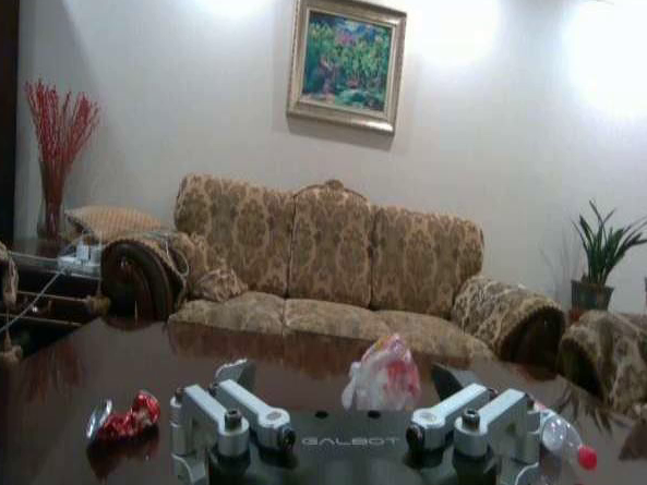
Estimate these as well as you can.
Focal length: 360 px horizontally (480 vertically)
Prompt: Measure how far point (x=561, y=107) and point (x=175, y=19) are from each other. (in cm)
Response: Approx. 287 centimetres.

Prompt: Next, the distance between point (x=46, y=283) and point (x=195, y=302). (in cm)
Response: Approx. 68 centimetres.

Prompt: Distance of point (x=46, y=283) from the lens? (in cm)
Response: Approx. 163 centimetres.

